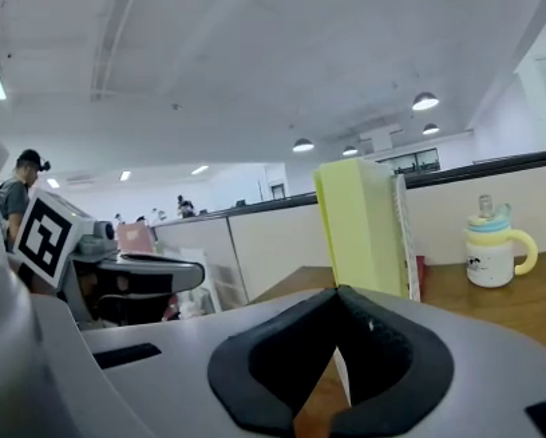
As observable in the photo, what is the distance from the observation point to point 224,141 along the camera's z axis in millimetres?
4863

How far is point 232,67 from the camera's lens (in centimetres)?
310.8

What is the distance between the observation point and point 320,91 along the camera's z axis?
3888mm

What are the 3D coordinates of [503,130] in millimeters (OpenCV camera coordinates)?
(3907, -1463, 1808)

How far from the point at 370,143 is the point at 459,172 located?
6.390 m

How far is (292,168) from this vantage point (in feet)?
21.028

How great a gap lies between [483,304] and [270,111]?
17.284 ft

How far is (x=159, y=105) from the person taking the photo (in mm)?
3552

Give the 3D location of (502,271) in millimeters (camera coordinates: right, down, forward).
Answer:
(487, 143, 264)

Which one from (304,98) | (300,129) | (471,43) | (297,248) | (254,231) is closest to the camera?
(297,248)

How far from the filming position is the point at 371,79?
3.318 metres

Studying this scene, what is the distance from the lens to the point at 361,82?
11.289 feet

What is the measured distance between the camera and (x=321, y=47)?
102.81 inches

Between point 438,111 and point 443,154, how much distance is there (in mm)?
1255

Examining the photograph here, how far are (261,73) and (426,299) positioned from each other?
4.153 meters

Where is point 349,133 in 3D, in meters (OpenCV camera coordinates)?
(2.429, -2.818, 5.900)

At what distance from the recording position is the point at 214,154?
5089 millimetres

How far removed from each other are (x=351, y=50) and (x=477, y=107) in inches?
114.17

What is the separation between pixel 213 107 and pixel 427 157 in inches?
226.45

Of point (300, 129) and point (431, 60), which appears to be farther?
point (300, 129)

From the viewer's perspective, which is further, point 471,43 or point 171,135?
point 171,135

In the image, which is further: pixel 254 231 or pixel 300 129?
pixel 300 129

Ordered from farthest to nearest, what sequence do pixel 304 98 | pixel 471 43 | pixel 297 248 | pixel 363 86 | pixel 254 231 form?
pixel 304 98
pixel 363 86
pixel 471 43
pixel 254 231
pixel 297 248
